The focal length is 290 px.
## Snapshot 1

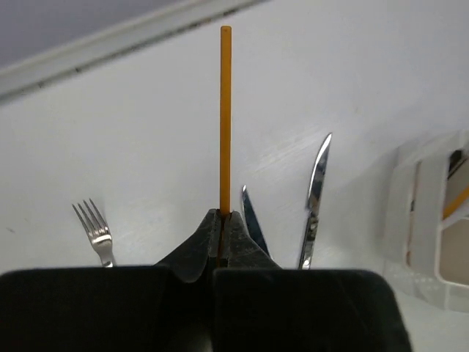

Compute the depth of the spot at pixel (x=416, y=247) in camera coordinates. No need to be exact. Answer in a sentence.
Judging by eye, the spot at pixel (x=416, y=247) is 30 cm from the camera.
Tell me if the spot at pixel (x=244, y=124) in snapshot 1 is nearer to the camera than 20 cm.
no
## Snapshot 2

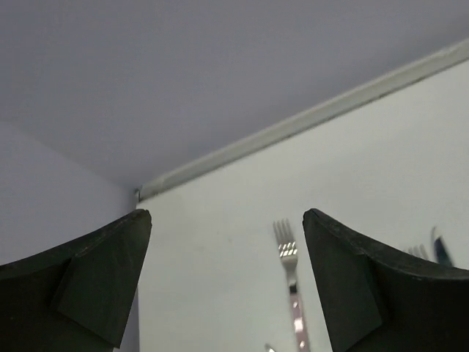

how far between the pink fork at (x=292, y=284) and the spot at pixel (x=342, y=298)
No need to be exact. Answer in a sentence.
Between the pink fork at (x=292, y=284) and the spot at pixel (x=342, y=298), the distance is 32 cm.
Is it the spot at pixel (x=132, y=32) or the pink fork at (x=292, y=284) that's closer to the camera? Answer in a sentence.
For the spot at pixel (x=132, y=32) versus the pink fork at (x=292, y=284), closer to the camera is the spot at pixel (x=132, y=32).
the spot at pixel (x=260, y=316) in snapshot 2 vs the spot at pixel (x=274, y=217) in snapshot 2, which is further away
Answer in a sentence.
As for the spot at pixel (x=260, y=316) in snapshot 2 and the spot at pixel (x=274, y=217) in snapshot 2, the farther away is the spot at pixel (x=274, y=217) in snapshot 2.
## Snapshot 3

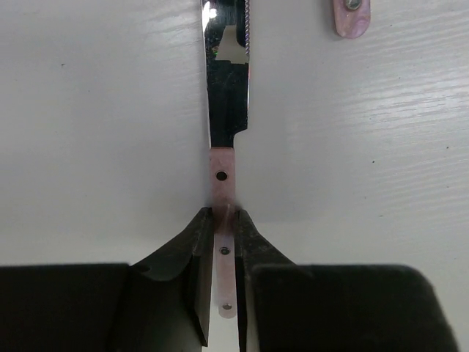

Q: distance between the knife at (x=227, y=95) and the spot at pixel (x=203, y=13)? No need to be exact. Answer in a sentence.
The vector from the knife at (x=227, y=95) to the spot at pixel (x=203, y=13) has a length of 3 cm.
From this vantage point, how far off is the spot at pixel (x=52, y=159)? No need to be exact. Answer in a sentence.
Measured from the camera, the spot at pixel (x=52, y=159) is 14 cm away.
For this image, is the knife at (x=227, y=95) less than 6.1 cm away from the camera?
no
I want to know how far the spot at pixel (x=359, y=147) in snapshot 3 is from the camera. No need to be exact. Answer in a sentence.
The camera is separated from the spot at pixel (x=359, y=147) in snapshot 3 by 13 cm.
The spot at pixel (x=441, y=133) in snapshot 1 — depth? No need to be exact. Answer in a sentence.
Measured from the camera, the spot at pixel (x=441, y=133) in snapshot 1 is 41 cm away.
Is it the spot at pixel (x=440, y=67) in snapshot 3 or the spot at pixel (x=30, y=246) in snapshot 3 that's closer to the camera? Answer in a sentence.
Between the spot at pixel (x=440, y=67) in snapshot 3 and the spot at pixel (x=30, y=246) in snapshot 3, the lens is nearest to the spot at pixel (x=440, y=67) in snapshot 3.
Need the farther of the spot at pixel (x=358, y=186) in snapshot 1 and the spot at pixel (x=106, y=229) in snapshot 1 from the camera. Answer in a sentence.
From the camera's viewpoint, the farther of the spot at pixel (x=358, y=186) in snapshot 1 and the spot at pixel (x=106, y=229) in snapshot 1 is the spot at pixel (x=358, y=186) in snapshot 1.
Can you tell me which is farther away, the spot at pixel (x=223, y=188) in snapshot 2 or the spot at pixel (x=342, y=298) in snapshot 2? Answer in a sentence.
Between the spot at pixel (x=342, y=298) in snapshot 2 and the spot at pixel (x=223, y=188) in snapshot 2, the one that lies farther from the camera is the spot at pixel (x=223, y=188) in snapshot 2.
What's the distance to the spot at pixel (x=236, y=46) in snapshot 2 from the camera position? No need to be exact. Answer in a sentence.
The estimated depth of the spot at pixel (x=236, y=46) in snapshot 2 from the camera is 38 cm.
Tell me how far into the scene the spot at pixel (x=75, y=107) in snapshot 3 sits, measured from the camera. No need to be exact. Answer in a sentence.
The spot at pixel (x=75, y=107) in snapshot 3 has a depth from the camera of 13 cm.
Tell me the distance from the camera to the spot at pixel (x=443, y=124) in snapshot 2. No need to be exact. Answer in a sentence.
The distance between the lens and the spot at pixel (x=443, y=124) in snapshot 2 is 42 cm.
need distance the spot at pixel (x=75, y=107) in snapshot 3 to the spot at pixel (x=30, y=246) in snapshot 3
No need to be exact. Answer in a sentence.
The spot at pixel (x=75, y=107) in snapshot 3 and the spot at pixel (x=30, y=246) in snapshot 3 sit about 10 cm from each other.
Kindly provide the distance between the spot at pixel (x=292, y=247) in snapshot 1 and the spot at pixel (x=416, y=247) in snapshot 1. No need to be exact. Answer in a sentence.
A string stretched from the spot at pixel (x=292, y=247) in snapshot 1 to the spot at pixel (x=416, y=247) in snapshot 1 would measure 14 cm.
